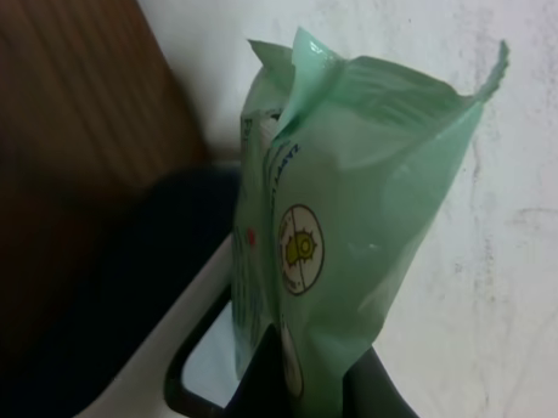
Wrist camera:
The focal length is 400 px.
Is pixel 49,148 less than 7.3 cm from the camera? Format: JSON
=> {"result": false}
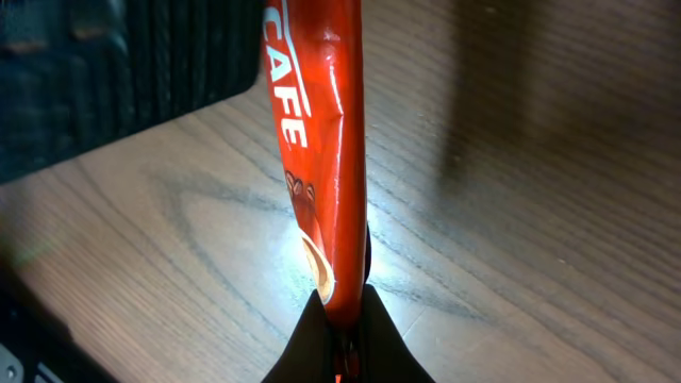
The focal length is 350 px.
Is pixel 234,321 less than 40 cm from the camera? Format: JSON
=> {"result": true}
